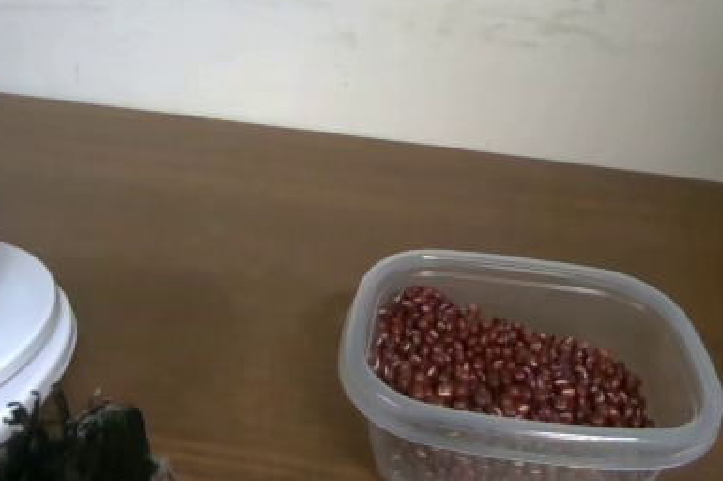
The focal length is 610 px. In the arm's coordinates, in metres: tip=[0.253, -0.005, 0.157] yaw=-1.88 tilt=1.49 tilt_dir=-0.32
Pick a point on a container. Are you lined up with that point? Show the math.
Container: at (468, 461)
Going straight down, the gripper lands: below the image
Error right in the image ≈ 0.021 m
Error up in the image ≈ 0.097 m
Image right, in the arm's axes = (cos(yaw), sin(yaw)) = (cos(-1.88), sin(-1.88)) = (-0.304, -0.953)
Image up, in the arm's axes = (-sin(yaw), cos(yaw)) = (0.953, -0.304)
Move = error right · image right + error up · image up = 0.021 · (-0.304, -0.953) + 0.097 · (0.953, -0.304) = (0.086, -0.050) m
New position = tip + move = (0.253, -0.005) + (0.086, -0.050) = (0.339, -0.055) m
Length of the move = √(0.086² + (-0.050)²) = 0.099 m
Lined up (within 0.02 m)? 0.099 ≥ 0.02, so no
